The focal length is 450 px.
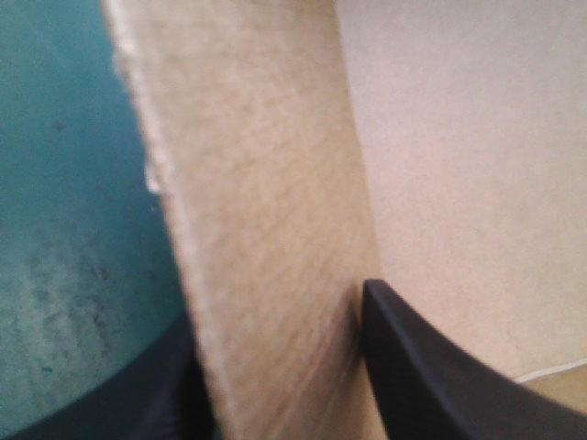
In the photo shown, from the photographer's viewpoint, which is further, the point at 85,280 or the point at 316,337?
the point at 85,280

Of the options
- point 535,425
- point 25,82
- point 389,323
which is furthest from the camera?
point 25,82

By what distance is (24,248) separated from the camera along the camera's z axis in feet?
0.59

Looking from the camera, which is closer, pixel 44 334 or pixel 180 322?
pixel 180 322

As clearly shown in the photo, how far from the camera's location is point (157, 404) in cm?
6.8

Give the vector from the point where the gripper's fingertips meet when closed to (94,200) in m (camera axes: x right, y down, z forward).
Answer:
(-0.078, -0.030, 0.060)

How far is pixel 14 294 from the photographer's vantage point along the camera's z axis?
180 mm

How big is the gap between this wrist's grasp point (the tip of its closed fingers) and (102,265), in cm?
9.8

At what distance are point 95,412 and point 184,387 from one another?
0.01 metres

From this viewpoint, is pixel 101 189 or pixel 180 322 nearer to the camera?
pixel 180 322

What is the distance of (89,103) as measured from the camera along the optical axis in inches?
6.99

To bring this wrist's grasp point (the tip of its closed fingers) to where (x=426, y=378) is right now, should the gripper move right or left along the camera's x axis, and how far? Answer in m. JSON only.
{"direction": "right", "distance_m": 0.020}

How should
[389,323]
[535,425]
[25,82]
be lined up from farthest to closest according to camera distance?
[25,82]
[389,323]
[535,425]

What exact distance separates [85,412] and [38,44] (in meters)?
0.16

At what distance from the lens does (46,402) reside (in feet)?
0.60

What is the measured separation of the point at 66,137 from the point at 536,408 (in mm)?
174

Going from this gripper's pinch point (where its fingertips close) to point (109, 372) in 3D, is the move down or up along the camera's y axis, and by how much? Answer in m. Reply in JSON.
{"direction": "down", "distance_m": 0.039}

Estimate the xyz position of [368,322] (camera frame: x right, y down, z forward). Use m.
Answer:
(0.019, 0.030, 0.111)

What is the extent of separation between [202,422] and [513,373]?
0.14 meters

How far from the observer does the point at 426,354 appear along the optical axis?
0.265 feet

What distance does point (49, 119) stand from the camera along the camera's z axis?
177 mm

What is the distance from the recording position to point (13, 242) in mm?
179

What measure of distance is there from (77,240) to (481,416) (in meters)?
0.16

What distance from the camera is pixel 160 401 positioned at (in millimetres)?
69

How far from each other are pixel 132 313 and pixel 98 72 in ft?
0.32

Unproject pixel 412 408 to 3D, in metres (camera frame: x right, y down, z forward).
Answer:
(0.021, 0.037, 0.080)

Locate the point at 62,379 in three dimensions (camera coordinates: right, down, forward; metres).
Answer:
(-0.090, 0.073, 0.183)
